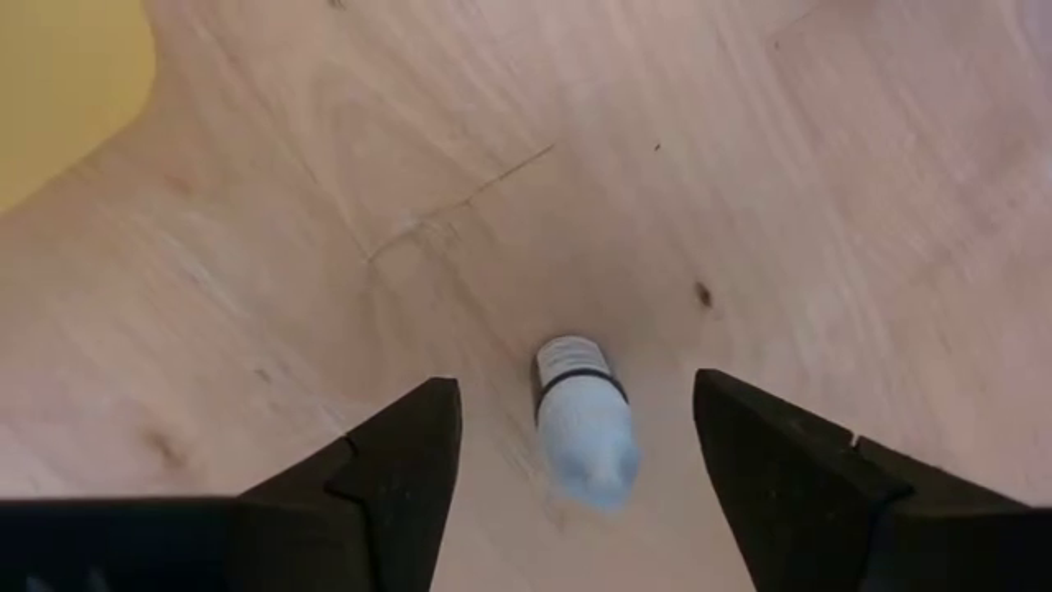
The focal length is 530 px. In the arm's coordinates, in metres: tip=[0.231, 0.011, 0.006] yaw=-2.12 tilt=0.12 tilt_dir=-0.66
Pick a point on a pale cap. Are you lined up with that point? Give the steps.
Pale cap: at (584, 420)
Spot straight below the gripper: (580, 388)
Offset right in the picture ~ -0.002 m
Offset up in the picture ~ 0.005 m (as if seen from straight overhead; perspective puts the point's pixel below the landing spot)
Picture right, in the arm's axes = (cos(yaw), sin(yaw)) = (cos(-2.12), sin(-2.12)) = (-0.522, -0.853)
Picture up, in the arm's axes = (-sin(yaw), cos(yaw)) = (0.853, -0.522)
Move = offset right * picture right + offset up * picture up = -0.002 * (-0.522, -0.853) + 0.005 * (0.853, -0.522) = (0.005, -0.001) m
Target = tip + move = (0.231, 0.011) + (0.005, -0.001) = (0.236, 0.010) m
Distance to move = sqrt(0.005**2 + (-0.001)**2) = 0.005 m
Lined up (within 0.02 m)? 0.005 < 0.02, so yes
